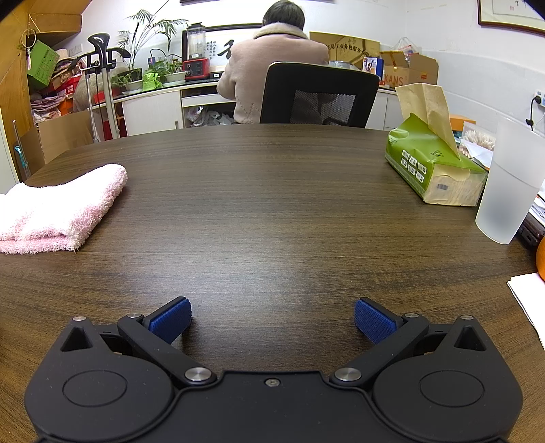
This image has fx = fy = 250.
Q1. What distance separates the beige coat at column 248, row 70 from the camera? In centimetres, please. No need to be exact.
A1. Roughly 89cm.

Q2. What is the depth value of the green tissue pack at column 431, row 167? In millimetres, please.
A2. Maybe 244mm.

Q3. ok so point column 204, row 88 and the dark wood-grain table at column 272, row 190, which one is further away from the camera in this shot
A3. Looks like point column 204, row 88.

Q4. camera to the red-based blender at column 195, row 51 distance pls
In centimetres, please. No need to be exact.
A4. 144cm or so.

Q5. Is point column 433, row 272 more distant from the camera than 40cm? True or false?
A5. False.

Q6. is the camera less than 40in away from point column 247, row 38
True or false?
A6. False.

